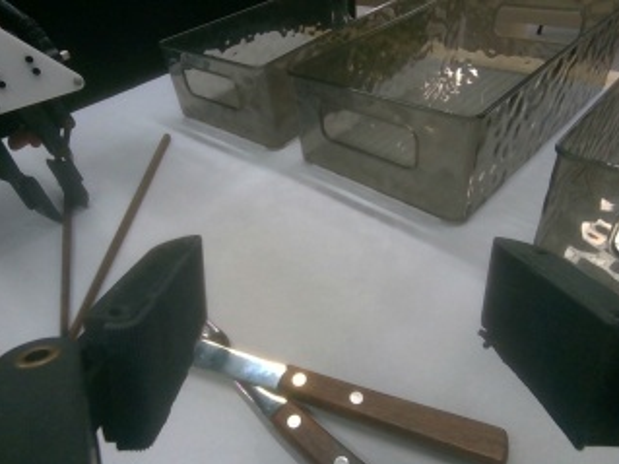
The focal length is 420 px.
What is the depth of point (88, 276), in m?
0.286
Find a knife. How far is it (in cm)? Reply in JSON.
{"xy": [470, 439], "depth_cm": 16.7}
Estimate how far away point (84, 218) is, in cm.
33.8
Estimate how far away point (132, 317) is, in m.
0.067
